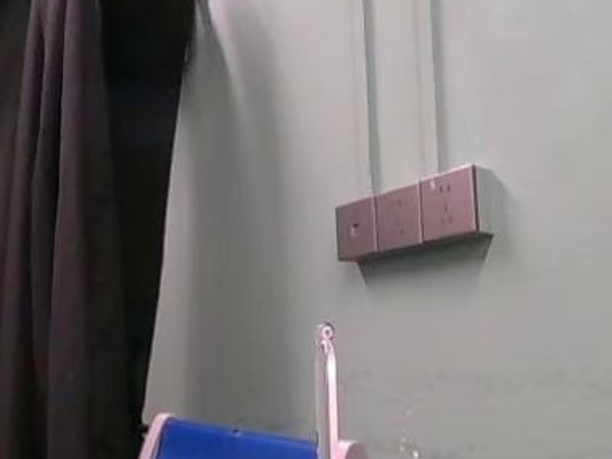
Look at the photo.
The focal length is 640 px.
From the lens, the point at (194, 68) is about 151.8 cm away.
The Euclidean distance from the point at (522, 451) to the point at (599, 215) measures 29.1 cm.
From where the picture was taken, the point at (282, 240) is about 117.2 cm away.
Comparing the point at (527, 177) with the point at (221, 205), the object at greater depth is the point at (221, 205).
